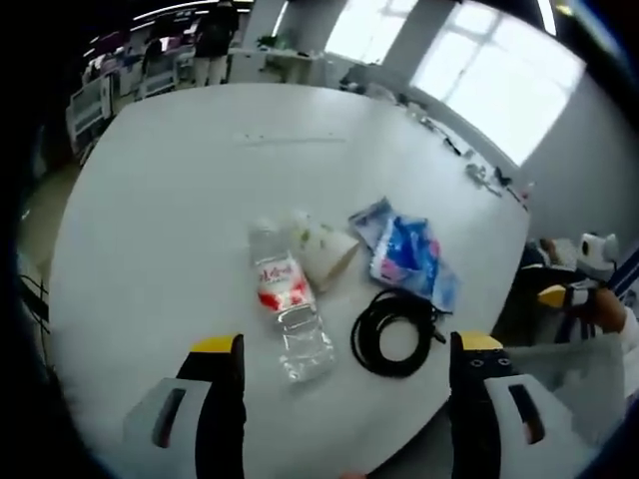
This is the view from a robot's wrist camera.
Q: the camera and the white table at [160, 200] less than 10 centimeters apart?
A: no
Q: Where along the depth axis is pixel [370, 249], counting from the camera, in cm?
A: 31.4 centimeters
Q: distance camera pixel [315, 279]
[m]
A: 0.220 meters
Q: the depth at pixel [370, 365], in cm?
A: 21.2 centimeters
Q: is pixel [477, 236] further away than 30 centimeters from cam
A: yes
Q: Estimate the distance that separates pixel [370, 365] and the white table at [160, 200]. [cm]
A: 38.0 centimeters
